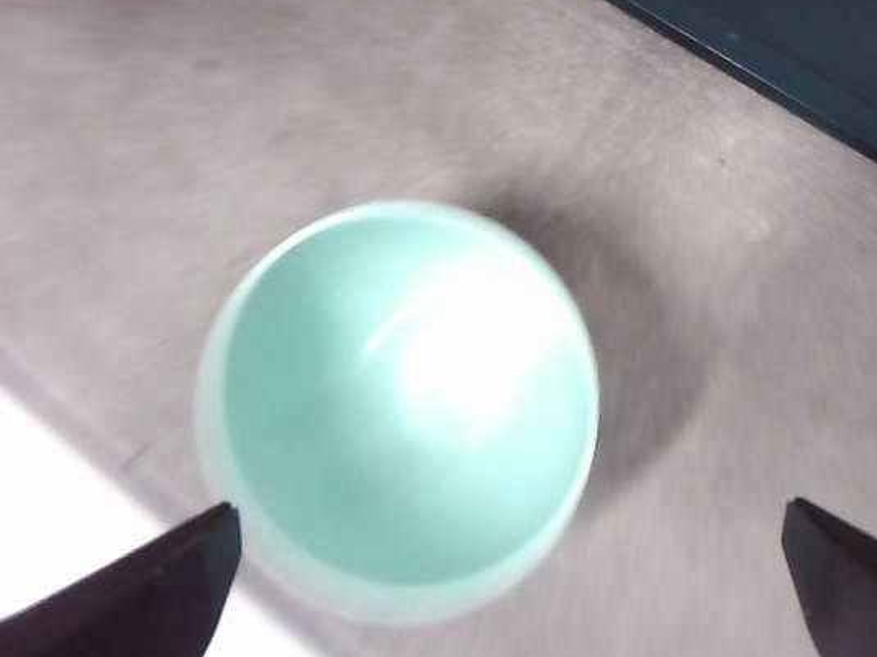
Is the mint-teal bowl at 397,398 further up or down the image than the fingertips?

up

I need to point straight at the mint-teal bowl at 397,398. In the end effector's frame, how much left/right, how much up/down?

left: 4.1 cm; down: 4.0 cm

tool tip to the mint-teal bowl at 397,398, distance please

14.6 cm

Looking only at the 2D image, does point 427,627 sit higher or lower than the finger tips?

lower

